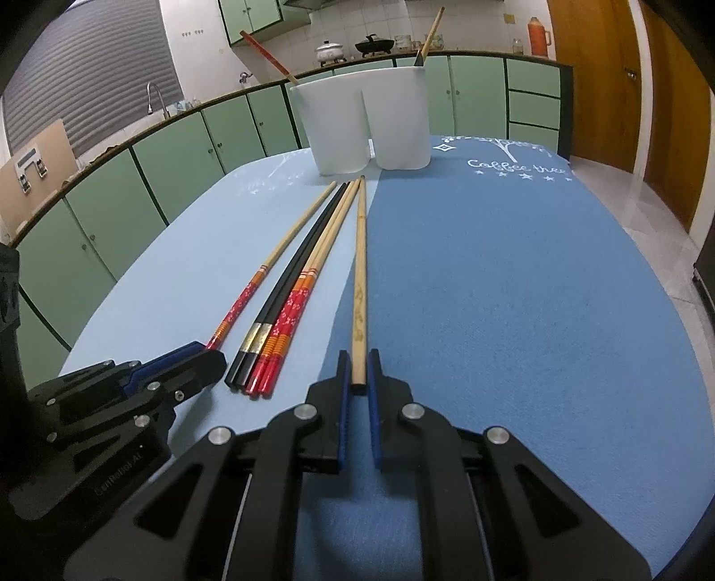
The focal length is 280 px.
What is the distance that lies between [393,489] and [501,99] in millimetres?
1953

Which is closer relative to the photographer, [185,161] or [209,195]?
[209,195]

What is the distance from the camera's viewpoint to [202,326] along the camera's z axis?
167mm

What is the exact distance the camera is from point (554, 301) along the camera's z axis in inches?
5.06

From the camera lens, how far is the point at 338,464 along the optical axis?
2.51 inches

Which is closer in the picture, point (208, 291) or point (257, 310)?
point (257, 310)

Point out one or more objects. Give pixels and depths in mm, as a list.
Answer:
- table mat [492, 291]: 144 mm
- plain wooden chopstick [360, 277]: 165 mm

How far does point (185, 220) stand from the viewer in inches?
13.17

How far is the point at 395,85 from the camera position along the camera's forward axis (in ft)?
0.713

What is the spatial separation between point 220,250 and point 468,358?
0.756ft

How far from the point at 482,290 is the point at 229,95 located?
6.334ft

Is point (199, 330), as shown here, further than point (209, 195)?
No

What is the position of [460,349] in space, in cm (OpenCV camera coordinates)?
(4.8, 2.7, 12.2)

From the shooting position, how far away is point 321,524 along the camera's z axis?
7.6cm

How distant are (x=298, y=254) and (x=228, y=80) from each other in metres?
2.627

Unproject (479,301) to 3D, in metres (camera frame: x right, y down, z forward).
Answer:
(0.066, 0.005, 0.140)

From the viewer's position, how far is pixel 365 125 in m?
0.271

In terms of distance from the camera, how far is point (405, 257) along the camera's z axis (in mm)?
178
